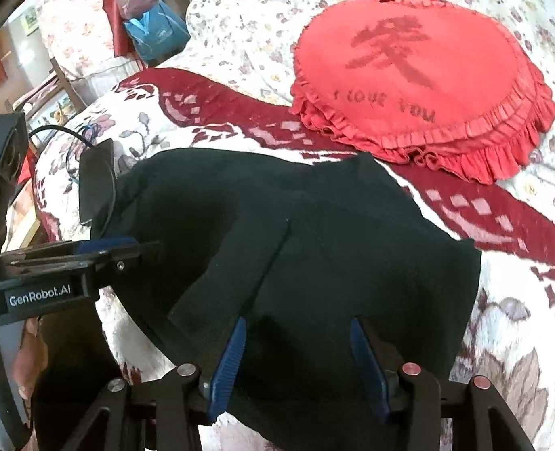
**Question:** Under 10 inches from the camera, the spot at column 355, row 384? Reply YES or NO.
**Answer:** YES

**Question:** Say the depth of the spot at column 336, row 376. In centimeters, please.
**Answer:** 11.9 centimeters

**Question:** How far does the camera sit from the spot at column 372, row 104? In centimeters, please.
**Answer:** 26.4 centimeters

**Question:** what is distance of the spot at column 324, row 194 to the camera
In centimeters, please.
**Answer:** 18.8 centimeters

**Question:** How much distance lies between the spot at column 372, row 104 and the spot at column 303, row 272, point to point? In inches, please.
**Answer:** 9.1 inches

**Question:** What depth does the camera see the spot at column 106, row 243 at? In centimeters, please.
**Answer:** 16.5 centimeters

